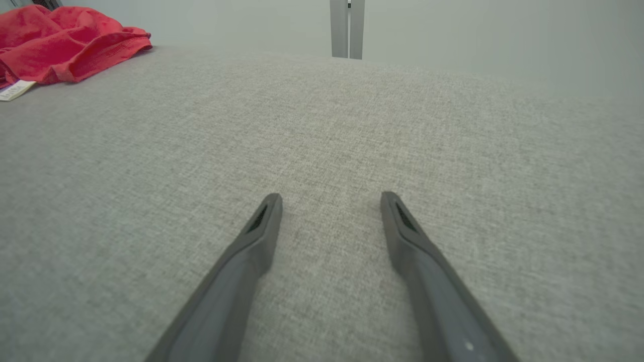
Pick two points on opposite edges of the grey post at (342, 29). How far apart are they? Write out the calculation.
Physical size ≈ 7.4 cm
Edge pixels: (330, 29), (363, 29)
Size in pixels = 363 - 330 = 33 px
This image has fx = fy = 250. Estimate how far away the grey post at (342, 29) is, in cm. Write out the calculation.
Distance = focal length · physical size / size in pixels = 250 · 7.4 / 33 = 56.1 cm
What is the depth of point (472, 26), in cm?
46.6
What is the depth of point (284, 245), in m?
0.09
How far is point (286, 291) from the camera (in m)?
0.08
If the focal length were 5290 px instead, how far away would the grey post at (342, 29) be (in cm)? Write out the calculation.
Distance = focal length · physical size / size in pixels = 5290 · 7.4 / 33 = 1186.2 cm
